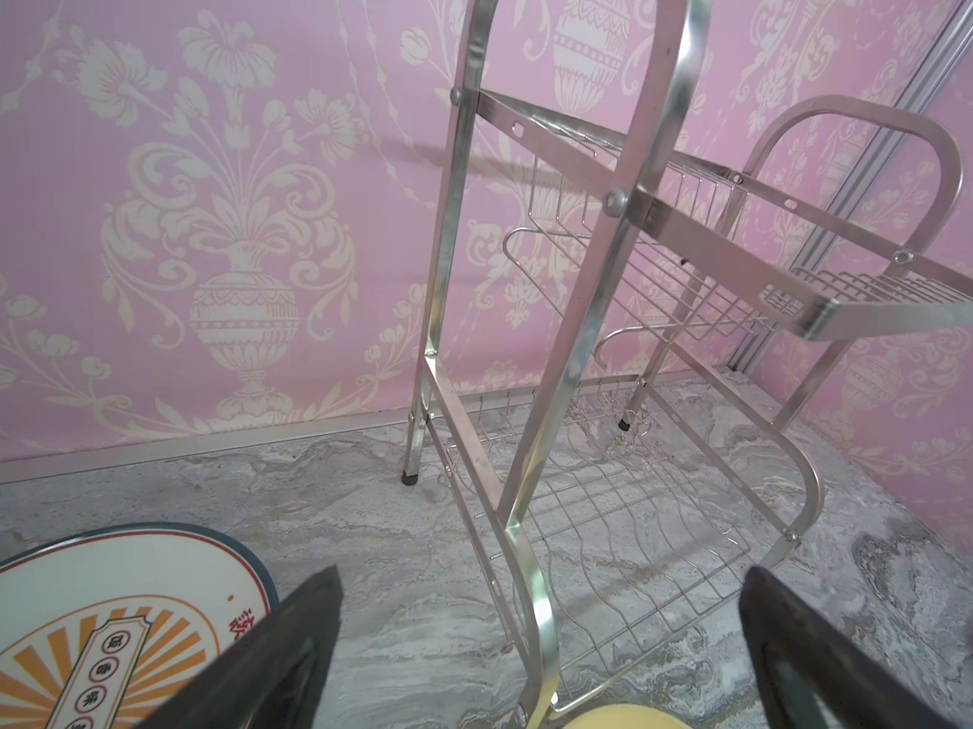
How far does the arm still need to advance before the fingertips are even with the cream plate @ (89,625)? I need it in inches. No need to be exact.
4 in
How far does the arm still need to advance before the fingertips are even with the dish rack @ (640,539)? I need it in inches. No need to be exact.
10 in
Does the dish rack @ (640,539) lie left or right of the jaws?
right
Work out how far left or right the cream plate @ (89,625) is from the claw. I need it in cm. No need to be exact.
left 28 cm
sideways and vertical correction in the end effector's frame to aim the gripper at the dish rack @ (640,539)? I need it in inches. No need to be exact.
right 4 in and down 11 in
